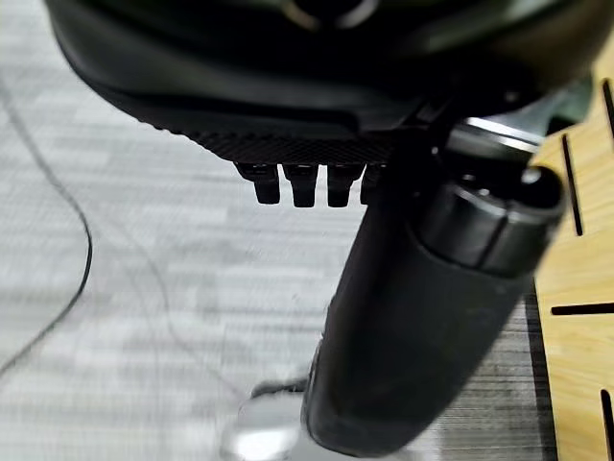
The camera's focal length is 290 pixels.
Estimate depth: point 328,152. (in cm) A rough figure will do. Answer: Around 8 centimetres
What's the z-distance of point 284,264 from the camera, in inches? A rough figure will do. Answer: Around 26 inches
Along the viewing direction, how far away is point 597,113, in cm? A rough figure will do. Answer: Around 46 centimetres
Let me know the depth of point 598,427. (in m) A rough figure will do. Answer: Around 0.44 metres
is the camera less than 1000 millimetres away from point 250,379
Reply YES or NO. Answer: YES
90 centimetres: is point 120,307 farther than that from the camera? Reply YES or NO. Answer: NO
